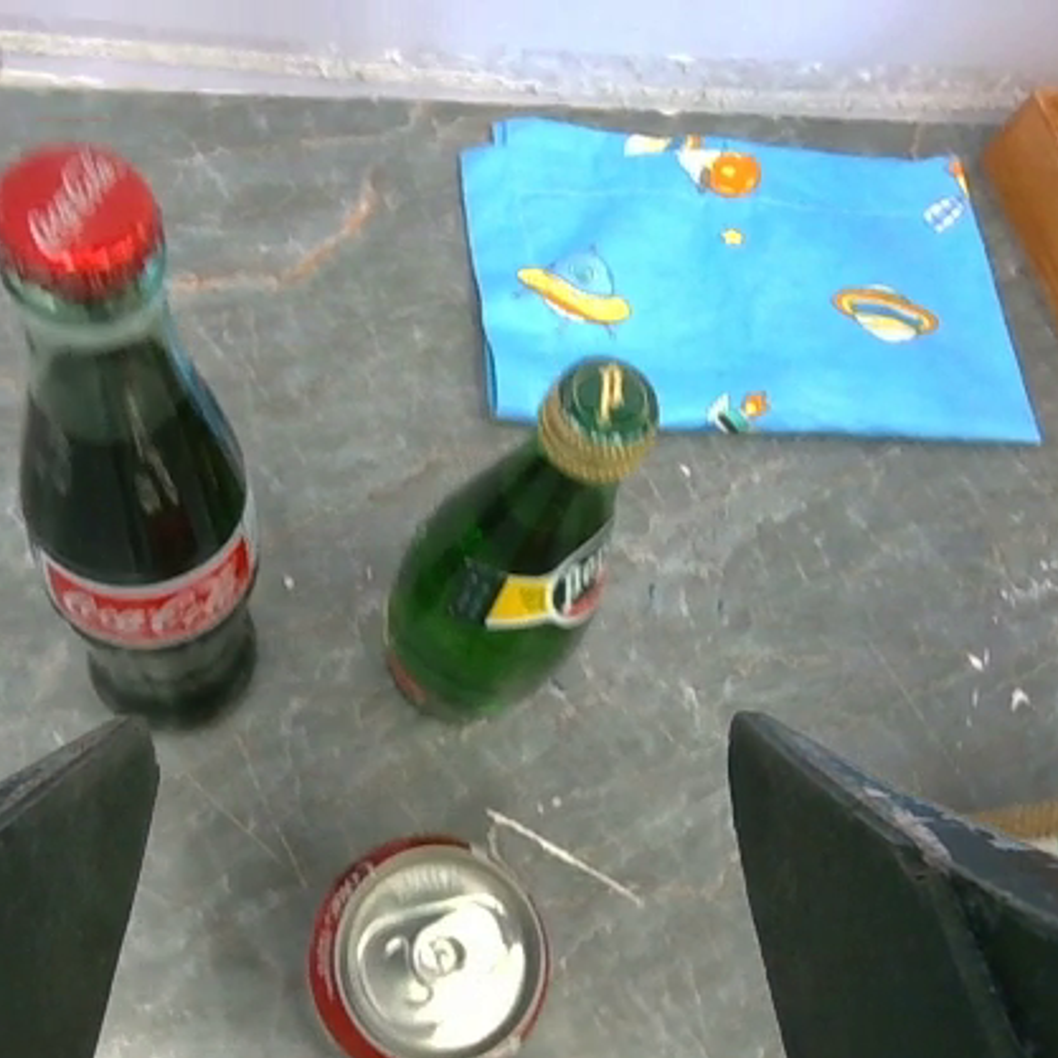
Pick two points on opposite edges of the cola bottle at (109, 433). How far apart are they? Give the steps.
True size ≈ 4.3 cm
Edges: (22, 452), (221, 410)
Size in pixels = √((221 - 22)² + (452 - 410)²) = 203 px
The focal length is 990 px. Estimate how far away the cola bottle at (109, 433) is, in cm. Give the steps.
Depth = focal length · true size / size in pixels = 990 · 4.3 / 203 = 21.0 cm
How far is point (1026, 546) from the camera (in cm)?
47.9
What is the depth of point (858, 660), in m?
0.438
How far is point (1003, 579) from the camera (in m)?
0.470
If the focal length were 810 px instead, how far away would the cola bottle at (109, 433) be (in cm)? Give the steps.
Depth = focal length · true size / size in pixels = 810 · 4.3 / 203 = 17.2 cm
